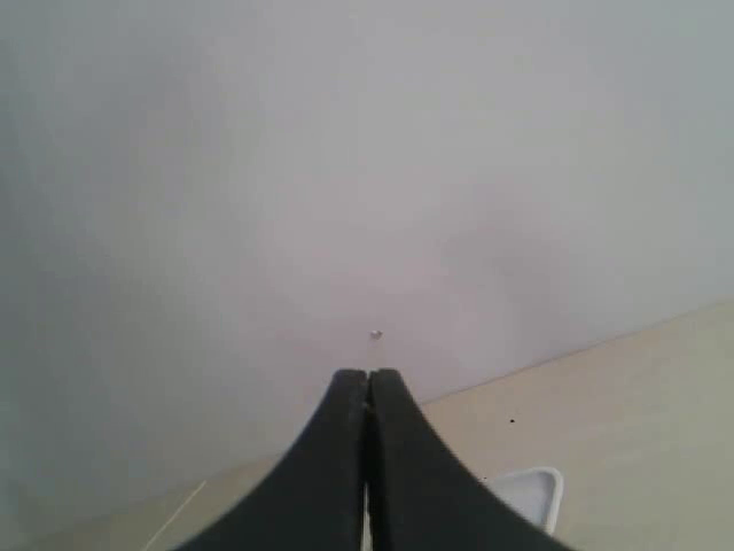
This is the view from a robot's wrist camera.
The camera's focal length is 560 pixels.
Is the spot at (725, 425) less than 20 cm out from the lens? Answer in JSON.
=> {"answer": false}
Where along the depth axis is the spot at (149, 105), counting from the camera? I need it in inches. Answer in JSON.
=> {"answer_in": 28.2}
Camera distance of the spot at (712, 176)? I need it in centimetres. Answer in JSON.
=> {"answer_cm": 58.5}
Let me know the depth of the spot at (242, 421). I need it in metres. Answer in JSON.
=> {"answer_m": 0.897}
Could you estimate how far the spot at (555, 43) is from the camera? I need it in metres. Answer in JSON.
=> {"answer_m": 0.573}
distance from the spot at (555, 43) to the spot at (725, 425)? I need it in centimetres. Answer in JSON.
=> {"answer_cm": 37.9}
